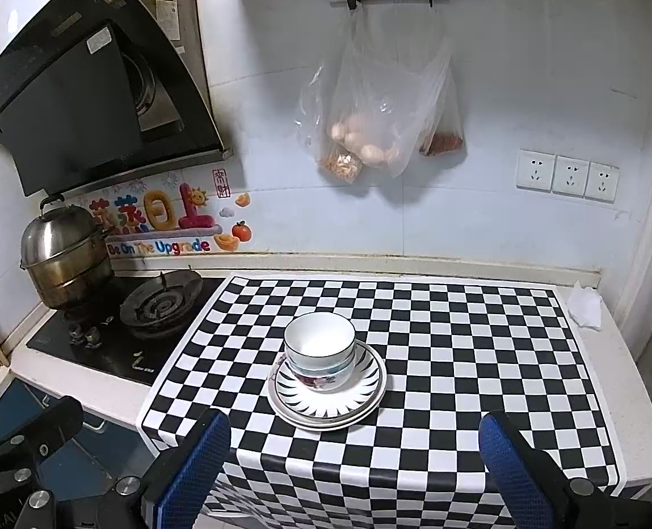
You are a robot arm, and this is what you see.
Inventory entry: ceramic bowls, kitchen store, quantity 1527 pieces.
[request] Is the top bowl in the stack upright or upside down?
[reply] The top bowl is upright, with its opening facing up.
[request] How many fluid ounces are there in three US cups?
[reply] There are 24 US fluid ounces in three US cups.
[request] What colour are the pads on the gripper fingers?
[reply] Dark blue and black.
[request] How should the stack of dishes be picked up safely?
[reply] Lift the bowls first, then the plates, gripping gently.
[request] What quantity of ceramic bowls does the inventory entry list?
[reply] The entry lists 1527 pieces.
[request] Pick the nearer of the checkered counter seen at (470, 341) and the spot at pixel (73, 460).
[reply] The checkered counter seen at (470, 341)
